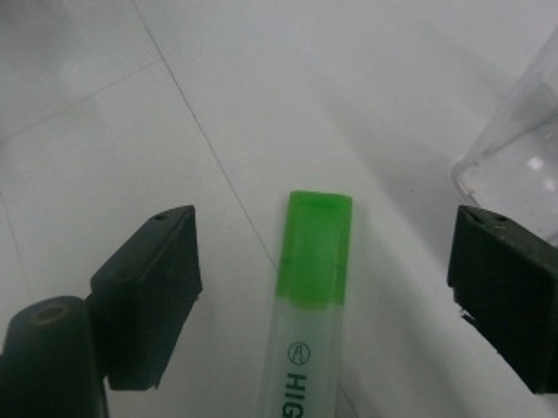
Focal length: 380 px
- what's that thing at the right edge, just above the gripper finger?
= it looks like part of a clear plastic container.
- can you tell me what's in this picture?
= a slim translucent item with a green end and dark lettering lies on a pale surface with thin lines, between two black gripper fingers, with part of a clear plastic container off to the right.
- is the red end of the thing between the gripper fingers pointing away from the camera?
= the end pointing away is actually green, not red.
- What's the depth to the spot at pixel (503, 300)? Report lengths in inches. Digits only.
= 3.1
